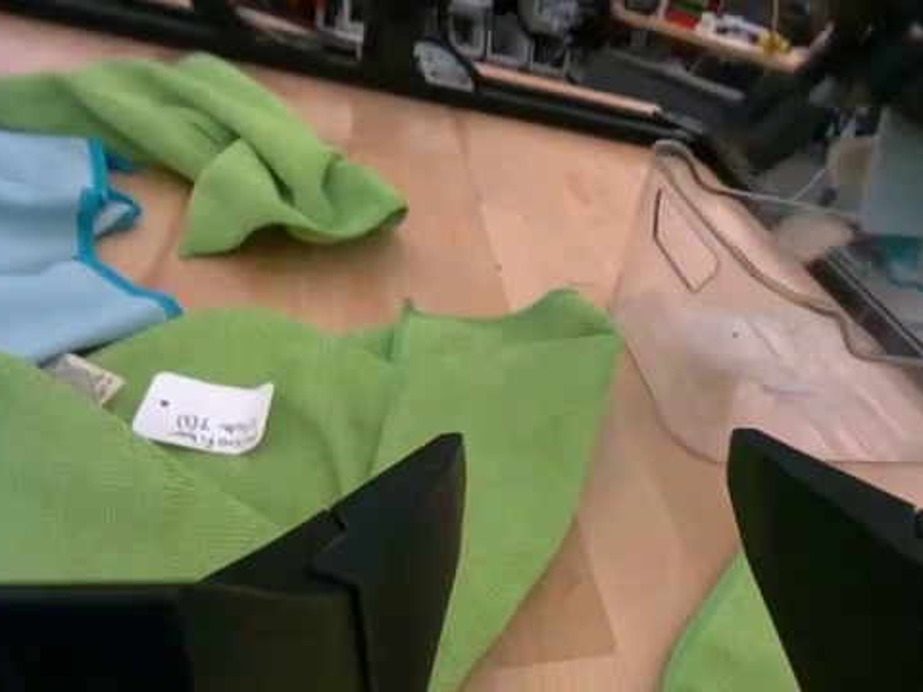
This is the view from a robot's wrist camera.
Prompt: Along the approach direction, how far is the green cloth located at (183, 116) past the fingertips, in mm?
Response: ~324 millimeters

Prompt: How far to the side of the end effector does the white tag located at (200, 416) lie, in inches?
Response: Left: 5.7 inches

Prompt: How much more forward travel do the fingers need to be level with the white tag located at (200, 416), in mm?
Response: ~125 millimeters

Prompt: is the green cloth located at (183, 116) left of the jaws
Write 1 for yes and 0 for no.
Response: 1

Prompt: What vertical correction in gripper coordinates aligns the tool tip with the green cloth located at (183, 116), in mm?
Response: Up: 56 millimeters

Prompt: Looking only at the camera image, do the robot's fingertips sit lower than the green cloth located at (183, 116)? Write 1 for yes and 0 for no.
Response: 1

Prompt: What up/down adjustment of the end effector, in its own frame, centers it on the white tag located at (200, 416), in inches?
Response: Down: 2.2 inches

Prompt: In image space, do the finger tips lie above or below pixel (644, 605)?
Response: Above

